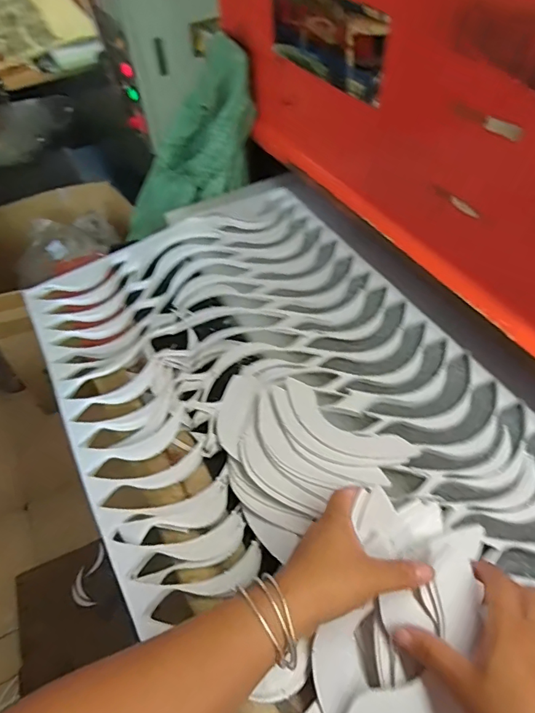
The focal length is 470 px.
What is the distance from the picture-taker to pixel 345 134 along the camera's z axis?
686 mm

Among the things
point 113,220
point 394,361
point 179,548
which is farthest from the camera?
point 113,220

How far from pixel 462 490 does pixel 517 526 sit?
0.059 metres

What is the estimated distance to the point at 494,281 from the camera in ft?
1.762

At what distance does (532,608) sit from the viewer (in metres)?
0.358

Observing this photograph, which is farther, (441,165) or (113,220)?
(113,220)

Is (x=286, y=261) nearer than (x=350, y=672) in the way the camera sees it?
No

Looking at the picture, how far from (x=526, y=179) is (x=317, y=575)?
41.1 centimetres

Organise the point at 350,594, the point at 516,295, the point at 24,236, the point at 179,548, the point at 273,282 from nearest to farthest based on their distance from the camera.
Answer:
the point at 350,594, the point at 179,548, the point at 516,295, the point at 273,282, the point at 24,236

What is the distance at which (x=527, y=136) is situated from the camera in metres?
0.438

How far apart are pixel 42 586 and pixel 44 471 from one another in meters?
0.467

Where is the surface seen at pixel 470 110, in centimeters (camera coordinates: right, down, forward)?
(20.7, -25.0, 47.6)

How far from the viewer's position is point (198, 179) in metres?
0.912

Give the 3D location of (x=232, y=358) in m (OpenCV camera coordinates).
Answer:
(-0.047, 0.002, 0.628)

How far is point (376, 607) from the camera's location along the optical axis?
0.401 meters

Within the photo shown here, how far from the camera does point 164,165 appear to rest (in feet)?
3.040

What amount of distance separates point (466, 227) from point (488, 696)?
44.8 cm

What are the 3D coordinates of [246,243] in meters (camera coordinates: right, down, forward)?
(-0.035, -0.189, 0.785)

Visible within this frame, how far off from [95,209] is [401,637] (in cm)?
186.5

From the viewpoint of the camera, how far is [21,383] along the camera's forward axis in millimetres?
1907

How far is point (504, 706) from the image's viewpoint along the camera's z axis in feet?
1.021

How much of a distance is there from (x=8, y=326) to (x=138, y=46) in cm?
90.3

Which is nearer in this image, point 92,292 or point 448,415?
point 448,415
